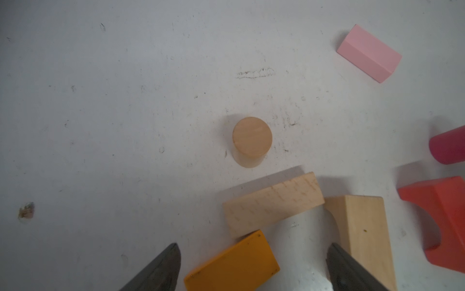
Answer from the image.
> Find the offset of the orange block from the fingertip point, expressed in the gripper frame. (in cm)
1.2 cm to the left, 1.8 cm down and 0.5 cm forward to reach the orange block.
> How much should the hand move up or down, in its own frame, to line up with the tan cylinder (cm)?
I'd say 4.9 cm up.
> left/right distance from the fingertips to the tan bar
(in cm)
I'd say 1.9 cm to the right.
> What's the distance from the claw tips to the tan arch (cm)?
Estimated at 7.5 cm.
